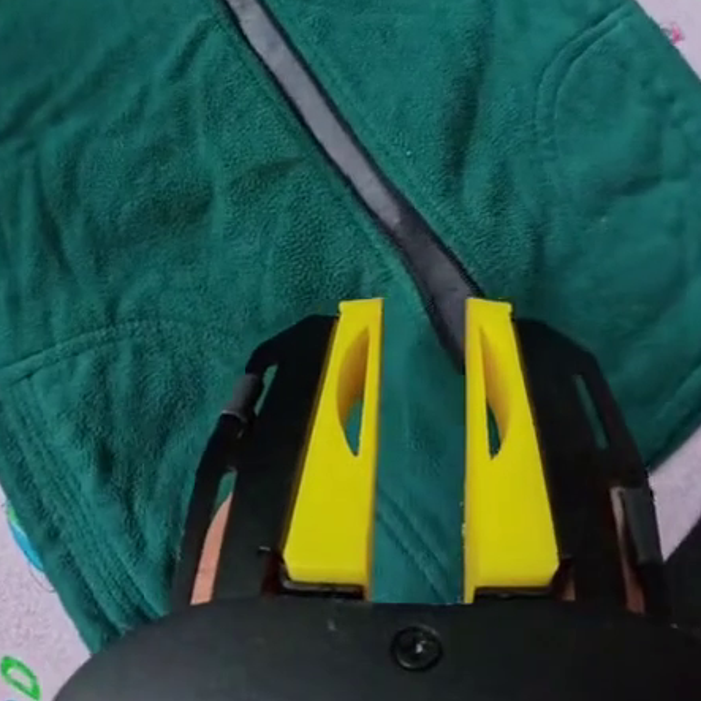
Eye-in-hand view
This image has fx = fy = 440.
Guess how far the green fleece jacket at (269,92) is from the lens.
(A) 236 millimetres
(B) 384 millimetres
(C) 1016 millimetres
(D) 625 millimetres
(A)

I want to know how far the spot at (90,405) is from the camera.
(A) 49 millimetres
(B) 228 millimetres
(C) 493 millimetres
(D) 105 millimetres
(B)

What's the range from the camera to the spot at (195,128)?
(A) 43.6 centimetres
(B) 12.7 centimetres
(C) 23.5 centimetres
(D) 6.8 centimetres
(C)

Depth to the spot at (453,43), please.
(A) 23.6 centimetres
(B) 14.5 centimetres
(A)

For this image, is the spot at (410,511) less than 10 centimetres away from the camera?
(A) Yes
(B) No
(B)

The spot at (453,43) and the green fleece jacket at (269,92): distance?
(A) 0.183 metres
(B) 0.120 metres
(B)

